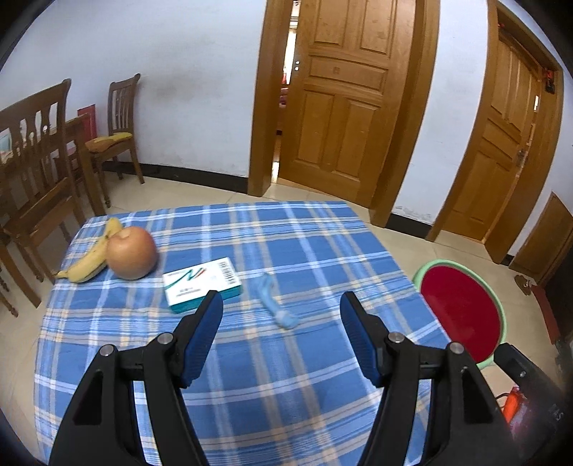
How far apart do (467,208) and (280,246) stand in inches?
73.94

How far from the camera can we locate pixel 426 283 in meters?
0.36

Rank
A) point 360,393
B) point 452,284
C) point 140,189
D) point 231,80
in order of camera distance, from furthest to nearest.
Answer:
point 140,189 → point 231,80 → point 452,284 → point 360,393

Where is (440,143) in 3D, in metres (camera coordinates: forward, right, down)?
(0.972, 0.923, -0.553)

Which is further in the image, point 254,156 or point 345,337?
point 254,156

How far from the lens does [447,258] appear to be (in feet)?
4.10

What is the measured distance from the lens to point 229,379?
176 millimetres

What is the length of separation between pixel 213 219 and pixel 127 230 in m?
0.16

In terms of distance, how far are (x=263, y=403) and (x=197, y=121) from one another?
154.3cm

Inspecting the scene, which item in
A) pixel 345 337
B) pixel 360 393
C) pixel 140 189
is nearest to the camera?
pixel 360 393

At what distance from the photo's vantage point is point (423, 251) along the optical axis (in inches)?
50.23

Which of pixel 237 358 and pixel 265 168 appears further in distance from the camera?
pixel 265 168

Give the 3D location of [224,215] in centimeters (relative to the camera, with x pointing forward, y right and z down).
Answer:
(37.4, -10.3, -3.7)

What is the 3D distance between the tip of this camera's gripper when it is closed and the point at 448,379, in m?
0.10

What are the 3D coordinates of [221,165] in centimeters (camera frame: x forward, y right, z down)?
(143.5, -43.3, -50.2)

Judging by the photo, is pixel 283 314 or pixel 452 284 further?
pixel 452 284

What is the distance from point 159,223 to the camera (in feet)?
1.10

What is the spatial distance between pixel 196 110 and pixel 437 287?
155.4 centimetres

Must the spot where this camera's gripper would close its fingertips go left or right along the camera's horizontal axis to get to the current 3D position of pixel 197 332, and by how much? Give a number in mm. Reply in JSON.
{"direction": "left", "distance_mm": 35}

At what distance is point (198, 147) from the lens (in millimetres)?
1382

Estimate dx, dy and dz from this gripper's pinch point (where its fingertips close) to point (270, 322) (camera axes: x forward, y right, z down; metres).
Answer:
(0.103, -0.015, 0.060)

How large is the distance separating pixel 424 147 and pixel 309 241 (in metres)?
1.16

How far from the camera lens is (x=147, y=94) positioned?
114.2 cm

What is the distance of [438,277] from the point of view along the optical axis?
378mm

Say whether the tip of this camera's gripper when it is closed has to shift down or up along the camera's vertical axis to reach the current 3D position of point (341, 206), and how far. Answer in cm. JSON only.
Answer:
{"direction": "up", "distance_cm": 10.1}

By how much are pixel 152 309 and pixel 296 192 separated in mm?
1499

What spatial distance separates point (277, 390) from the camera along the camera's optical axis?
17.3cm
